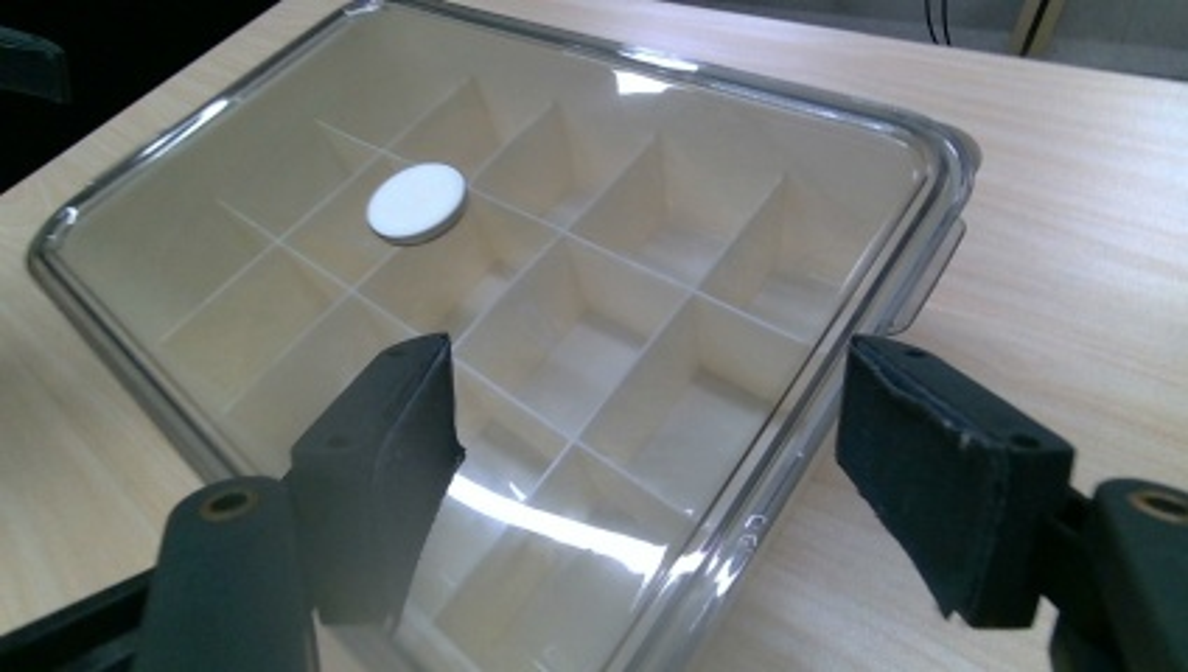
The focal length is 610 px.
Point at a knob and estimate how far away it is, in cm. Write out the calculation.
Location: (418, 205)
Opposite edges: (382, 239), (453, 168)
Span in the image = √((453 − 382)² + (239 − 168)²) = 100 px
True span ≈ 3.5 cm
Distance = focal length × true span ÷ span in the image = 610 × 3.5 ÷ 100 = 21.4 cm
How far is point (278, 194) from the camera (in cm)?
30.2
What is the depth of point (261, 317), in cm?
26.5
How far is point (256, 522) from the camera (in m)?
0.06
